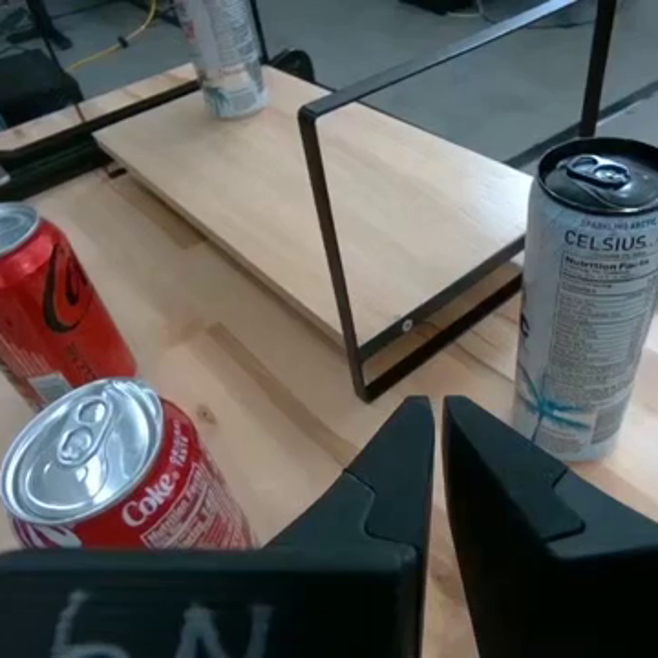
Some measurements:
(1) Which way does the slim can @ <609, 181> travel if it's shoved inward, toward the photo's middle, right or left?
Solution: Left
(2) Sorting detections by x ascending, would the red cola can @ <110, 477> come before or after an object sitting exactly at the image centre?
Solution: Before
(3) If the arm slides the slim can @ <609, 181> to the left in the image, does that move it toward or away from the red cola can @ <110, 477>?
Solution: Toward
